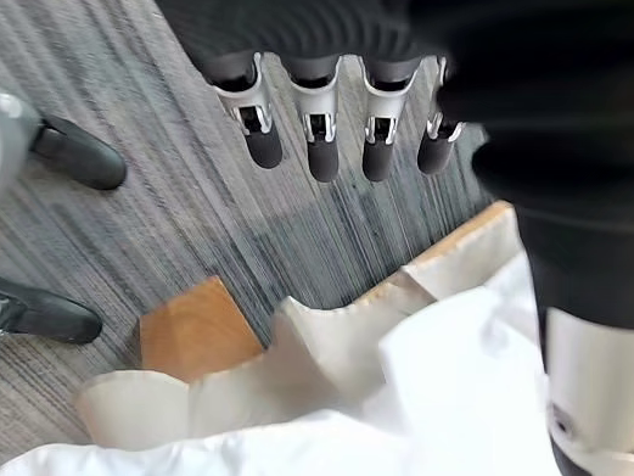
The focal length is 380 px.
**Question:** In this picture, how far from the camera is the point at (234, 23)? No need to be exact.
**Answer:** 0.08 m

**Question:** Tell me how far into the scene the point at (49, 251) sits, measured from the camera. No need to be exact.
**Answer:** 0.55 m

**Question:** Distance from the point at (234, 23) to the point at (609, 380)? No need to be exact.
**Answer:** 0.09 m

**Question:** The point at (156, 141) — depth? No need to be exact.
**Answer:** 0.56 m

